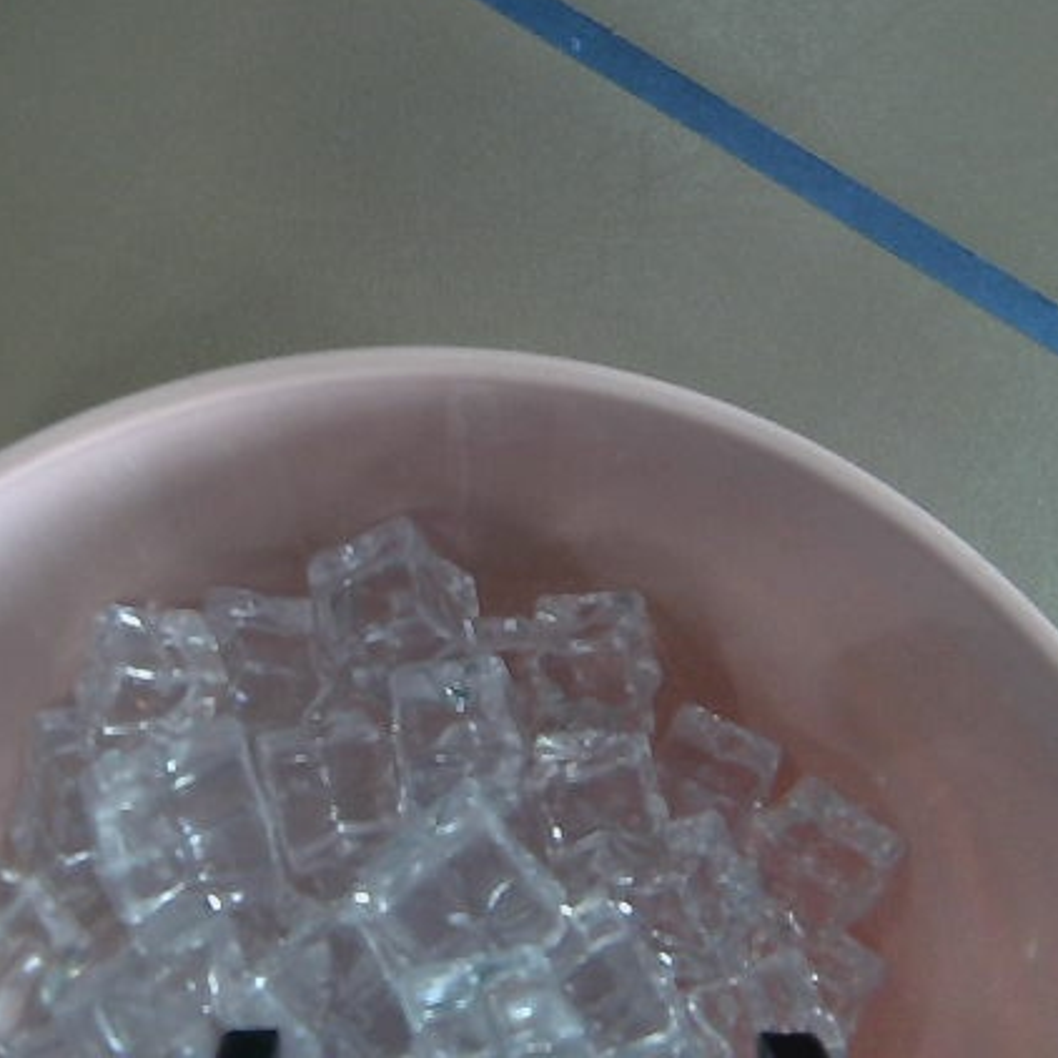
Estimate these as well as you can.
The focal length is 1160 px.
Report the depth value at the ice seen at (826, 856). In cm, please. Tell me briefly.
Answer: 19.0 centimeters from the camera.
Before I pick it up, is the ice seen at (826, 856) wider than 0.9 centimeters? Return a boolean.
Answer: true
